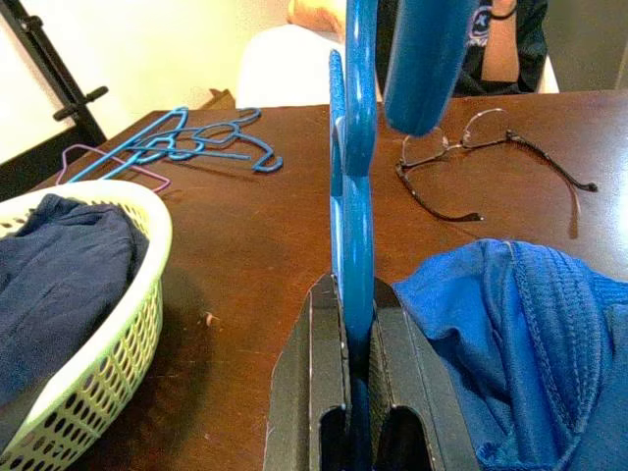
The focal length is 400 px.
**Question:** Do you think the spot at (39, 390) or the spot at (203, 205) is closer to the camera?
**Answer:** The spot at (39, 390).

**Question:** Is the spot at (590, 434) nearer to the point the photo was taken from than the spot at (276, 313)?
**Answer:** Yes.

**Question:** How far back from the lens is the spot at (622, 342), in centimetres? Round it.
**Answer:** 17 cm.

